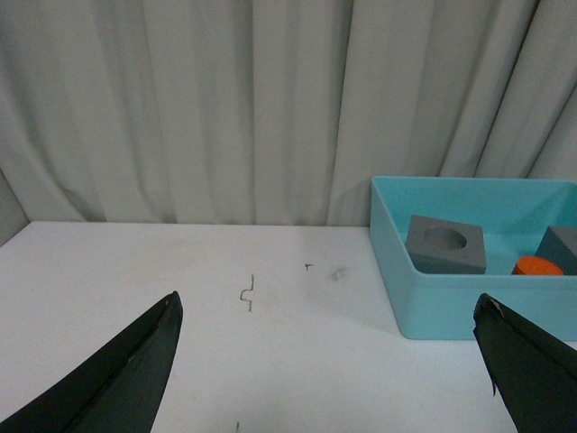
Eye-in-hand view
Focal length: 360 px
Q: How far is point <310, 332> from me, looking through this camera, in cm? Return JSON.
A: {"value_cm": 42}
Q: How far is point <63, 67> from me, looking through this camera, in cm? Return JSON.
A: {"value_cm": 45}
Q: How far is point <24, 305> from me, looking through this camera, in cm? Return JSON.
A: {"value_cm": 45}
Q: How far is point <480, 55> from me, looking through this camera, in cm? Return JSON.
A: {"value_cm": 45}
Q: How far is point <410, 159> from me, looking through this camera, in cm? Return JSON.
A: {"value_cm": 54}
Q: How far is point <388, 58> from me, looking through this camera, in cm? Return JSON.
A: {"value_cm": 45}
